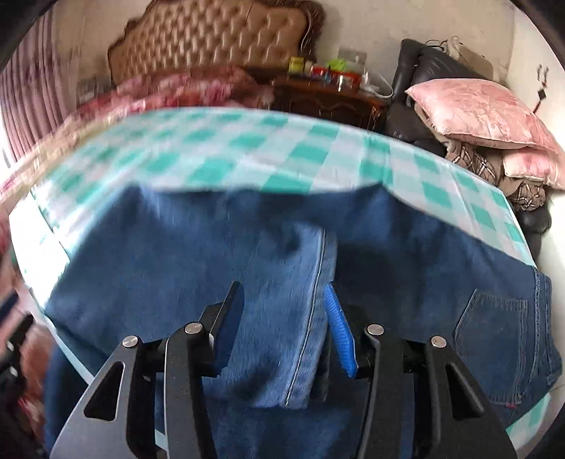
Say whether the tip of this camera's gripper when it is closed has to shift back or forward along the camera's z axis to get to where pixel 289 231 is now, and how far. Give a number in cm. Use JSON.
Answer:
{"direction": "forward", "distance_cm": 7.0}

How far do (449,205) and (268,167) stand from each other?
293mm

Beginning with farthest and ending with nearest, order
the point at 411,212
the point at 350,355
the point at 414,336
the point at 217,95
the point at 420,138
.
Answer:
the point at 217,95 → the point at 420,138 → the point at 411,212 → the point at 414,336 → the point at 350,355

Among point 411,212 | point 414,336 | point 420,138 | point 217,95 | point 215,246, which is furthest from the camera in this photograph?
point 217,95

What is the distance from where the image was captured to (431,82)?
58.0cm

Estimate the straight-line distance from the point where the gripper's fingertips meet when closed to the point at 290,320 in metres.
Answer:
0.028

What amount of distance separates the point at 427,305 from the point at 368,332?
130mm

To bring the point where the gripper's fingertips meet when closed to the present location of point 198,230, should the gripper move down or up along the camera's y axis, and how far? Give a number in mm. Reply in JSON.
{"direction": "up", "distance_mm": 40}

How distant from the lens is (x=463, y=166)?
0.478m

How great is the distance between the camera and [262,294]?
0.160 meters

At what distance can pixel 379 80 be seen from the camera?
2.974 ft

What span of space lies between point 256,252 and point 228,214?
53 mm

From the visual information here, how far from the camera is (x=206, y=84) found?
84.0 cm

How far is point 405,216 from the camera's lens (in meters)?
0.218

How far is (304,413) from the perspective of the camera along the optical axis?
4.20 inches

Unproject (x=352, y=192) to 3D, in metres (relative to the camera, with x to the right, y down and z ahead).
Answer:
(0.077, -0.048, 0.233)

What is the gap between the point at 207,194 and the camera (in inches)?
9.09

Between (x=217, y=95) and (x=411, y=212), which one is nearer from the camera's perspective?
(x=411, y=212)

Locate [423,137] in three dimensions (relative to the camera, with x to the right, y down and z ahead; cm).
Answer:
(43.3, -30.0, 52.7)

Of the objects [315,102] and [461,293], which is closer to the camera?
[461,293]

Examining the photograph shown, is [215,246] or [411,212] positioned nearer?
[215,246]

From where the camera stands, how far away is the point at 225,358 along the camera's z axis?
0.073 metres

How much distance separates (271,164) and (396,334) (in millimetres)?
270

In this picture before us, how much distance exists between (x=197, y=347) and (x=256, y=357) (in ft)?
0.256

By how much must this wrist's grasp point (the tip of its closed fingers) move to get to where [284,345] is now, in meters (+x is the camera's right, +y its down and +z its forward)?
(0.000, 0.037, 0.003)

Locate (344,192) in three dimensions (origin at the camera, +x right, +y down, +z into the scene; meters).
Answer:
(0.068, -0.047, 0.234)

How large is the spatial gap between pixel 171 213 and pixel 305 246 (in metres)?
0.143
